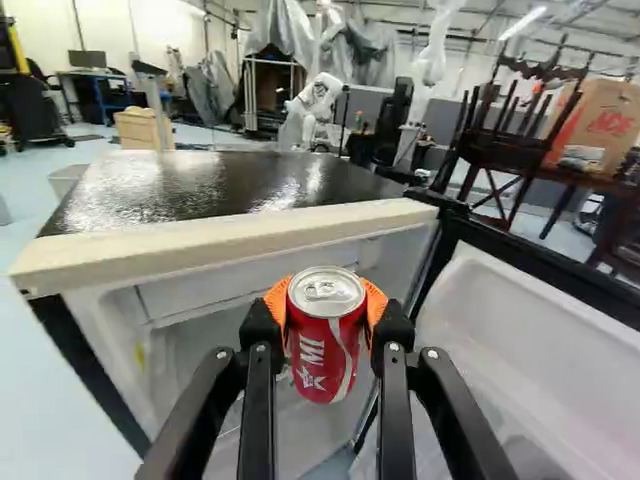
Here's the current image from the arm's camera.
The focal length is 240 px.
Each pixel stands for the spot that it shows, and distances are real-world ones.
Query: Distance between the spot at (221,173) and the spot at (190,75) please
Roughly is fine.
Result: 7561 mm
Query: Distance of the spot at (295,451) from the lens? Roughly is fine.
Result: 612 mm
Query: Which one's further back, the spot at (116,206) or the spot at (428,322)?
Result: the spot at (428,322)
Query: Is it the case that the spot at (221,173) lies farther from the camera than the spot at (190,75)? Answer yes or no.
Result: no
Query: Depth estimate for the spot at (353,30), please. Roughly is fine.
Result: 2959 mm
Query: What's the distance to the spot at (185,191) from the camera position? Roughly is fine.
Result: 320 mm
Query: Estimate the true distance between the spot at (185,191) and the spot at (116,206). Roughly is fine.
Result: 78 mm
